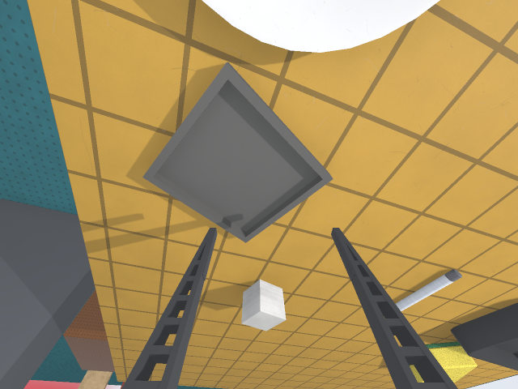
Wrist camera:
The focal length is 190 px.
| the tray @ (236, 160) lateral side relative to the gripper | Left |
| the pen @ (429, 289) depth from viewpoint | 24.3 cm |
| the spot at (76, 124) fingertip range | 15.4 cm |
